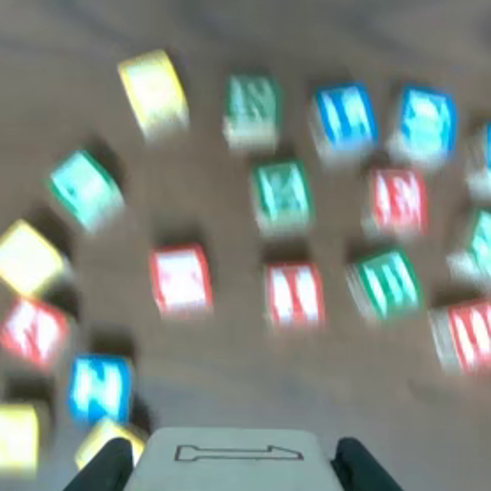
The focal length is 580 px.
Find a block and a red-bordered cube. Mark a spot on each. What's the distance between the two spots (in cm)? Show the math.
Block: pixel (29, 262), depth ~ 32.2 cm
Red-bordered cube: pixel (295, 302), depth ~ 32.6 cm
Difference in the image plane ~ 15.2 cm
Depth difference = 32.6 - 32.2 = 0.4 cm
Straight-line distance = sqrt(difference in the image plane**2 + depth difference**2) = sqrt(15.2**2 + 0.4**2) = 15.2 cm
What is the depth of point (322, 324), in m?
0.35
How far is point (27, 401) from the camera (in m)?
0.34
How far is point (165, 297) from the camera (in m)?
0.32
